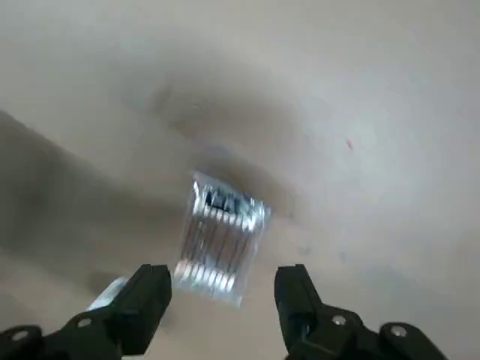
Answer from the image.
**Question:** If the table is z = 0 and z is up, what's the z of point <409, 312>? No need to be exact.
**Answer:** 0 millimetres.

